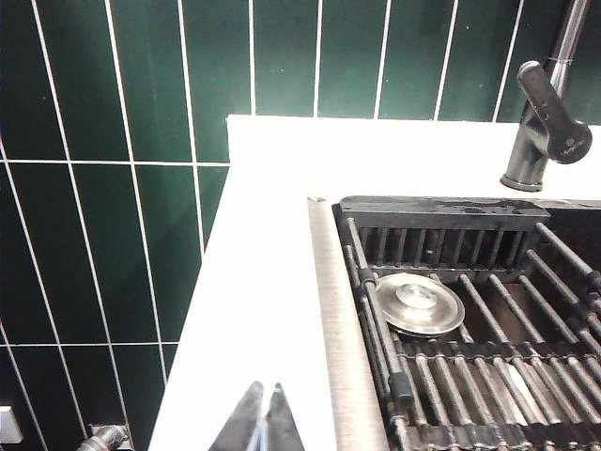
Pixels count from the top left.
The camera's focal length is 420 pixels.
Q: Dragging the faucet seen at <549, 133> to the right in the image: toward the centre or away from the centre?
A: Away from the centre
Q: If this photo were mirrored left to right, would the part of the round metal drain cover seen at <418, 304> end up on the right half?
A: No
